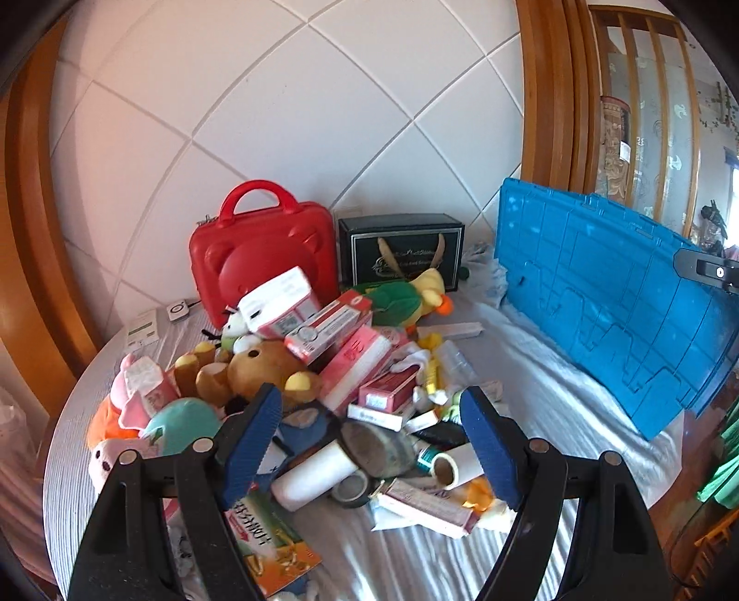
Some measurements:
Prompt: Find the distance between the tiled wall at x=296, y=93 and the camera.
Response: It's 523 mm away.

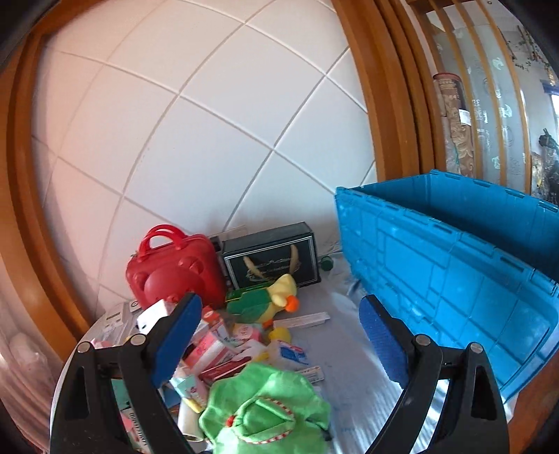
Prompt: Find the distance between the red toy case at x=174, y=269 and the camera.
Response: It's 536 mm away.

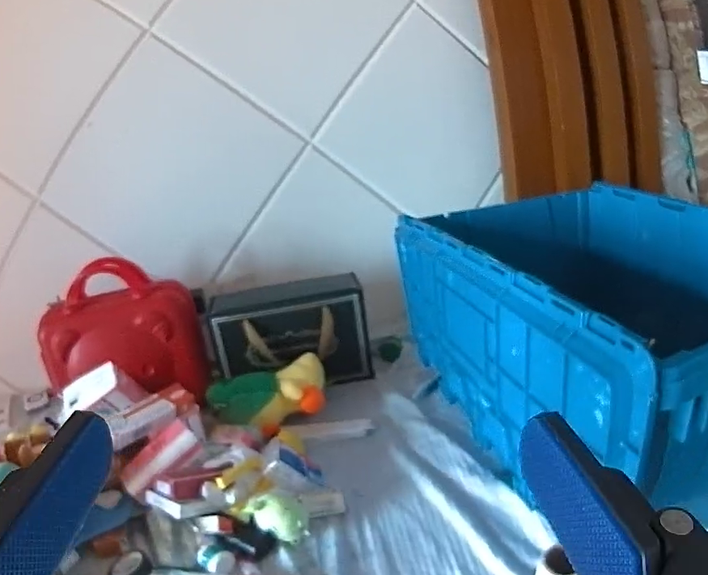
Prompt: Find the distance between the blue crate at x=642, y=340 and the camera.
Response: It's 279 mm away.

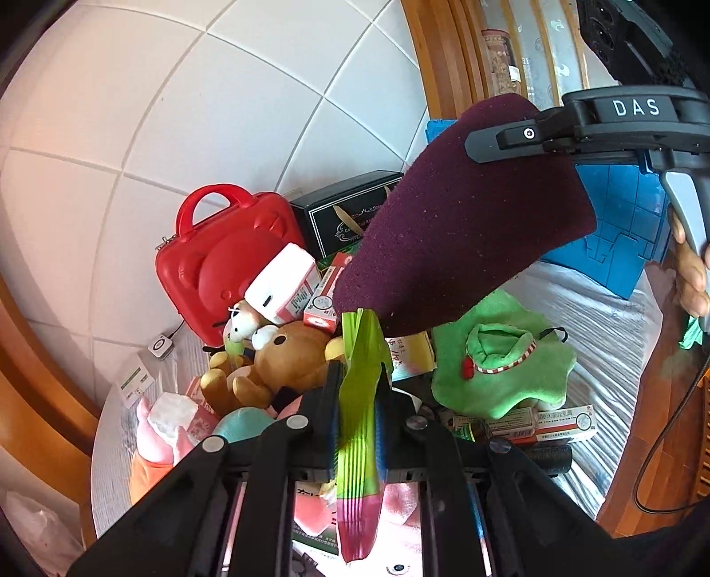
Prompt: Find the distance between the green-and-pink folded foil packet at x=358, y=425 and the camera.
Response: It's 93 mm away.

